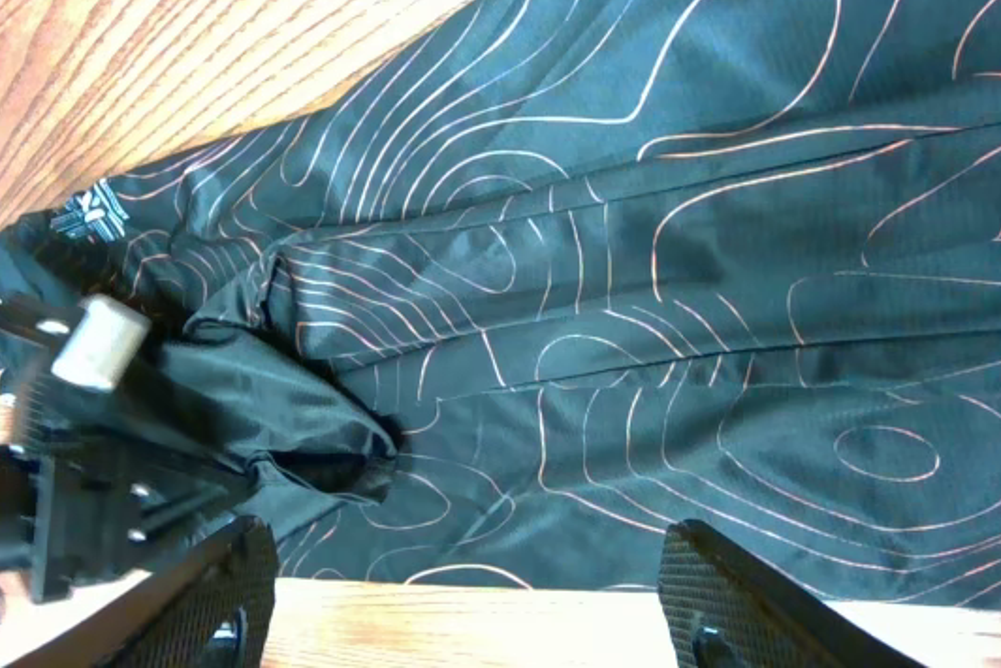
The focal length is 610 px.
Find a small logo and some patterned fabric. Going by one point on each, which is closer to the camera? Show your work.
Small logo: at (93, 217), depth ≈ 32.3 cm
Patterned fabric: at (653, 243), depth ≈ 20.0 cm
Depths: 20.0 < 32.3
Answer: patterned fabric
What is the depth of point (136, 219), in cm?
31.6
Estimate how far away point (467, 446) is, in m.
0.28
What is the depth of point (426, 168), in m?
0.23
